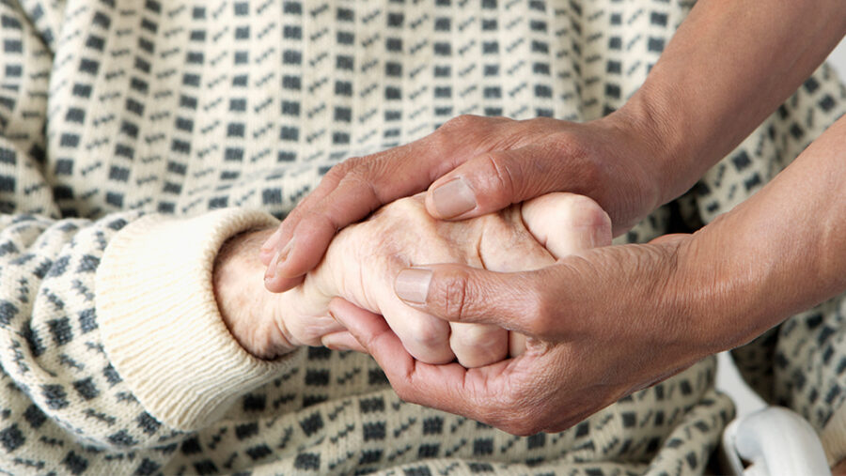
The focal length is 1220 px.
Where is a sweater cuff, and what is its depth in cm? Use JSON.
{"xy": [177, 317], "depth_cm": 53.5}
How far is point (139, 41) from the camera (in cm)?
66.5
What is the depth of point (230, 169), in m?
0.66
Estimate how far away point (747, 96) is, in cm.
57.4
